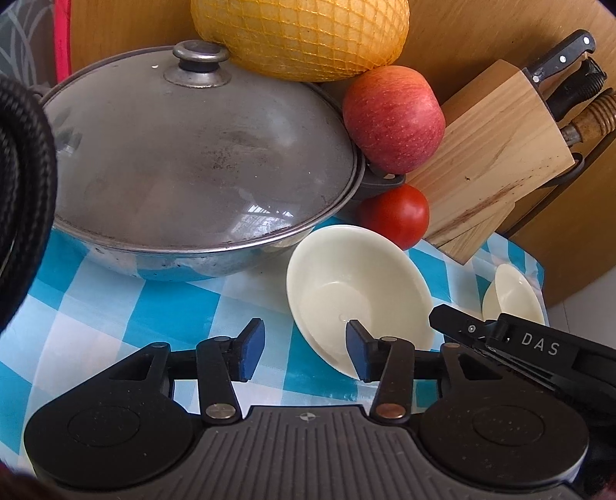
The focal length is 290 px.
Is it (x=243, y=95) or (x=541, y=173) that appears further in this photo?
(x=541, y=173)

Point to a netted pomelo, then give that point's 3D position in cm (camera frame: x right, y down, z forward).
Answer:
(299,34), at (-0.4, -13.1, 12.9)

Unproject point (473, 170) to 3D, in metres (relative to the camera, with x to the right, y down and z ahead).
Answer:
(0.162, -0.087, 0.238)

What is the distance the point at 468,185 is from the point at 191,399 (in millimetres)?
301

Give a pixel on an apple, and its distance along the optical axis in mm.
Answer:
[392, 120], 171 mm

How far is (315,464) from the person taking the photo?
0.04m

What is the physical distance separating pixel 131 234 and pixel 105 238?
13 millimetres

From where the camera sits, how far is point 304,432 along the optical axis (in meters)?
0.05

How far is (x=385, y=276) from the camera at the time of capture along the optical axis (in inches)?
8.24

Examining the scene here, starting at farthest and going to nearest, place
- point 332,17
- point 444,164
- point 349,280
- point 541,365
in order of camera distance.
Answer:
point 444,164, point 349,280, point 332,17, point 541,365

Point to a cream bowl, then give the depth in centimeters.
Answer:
(357,297), 21.3 centimeters

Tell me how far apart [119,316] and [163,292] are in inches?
1.45

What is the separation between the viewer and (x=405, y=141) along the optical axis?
0.584 ft

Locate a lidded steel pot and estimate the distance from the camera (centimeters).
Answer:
(192,161), 13.3 centimeters

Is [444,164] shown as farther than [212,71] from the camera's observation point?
Yes

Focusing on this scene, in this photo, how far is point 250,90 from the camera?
0.17 metres

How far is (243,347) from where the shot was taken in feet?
0.33

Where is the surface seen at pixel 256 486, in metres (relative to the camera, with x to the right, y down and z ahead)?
(-0.009, 0.040, 0.039)

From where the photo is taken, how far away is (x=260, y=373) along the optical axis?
0.592 ft

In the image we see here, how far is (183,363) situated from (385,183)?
201 mm

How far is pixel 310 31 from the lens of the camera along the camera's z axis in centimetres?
12.8
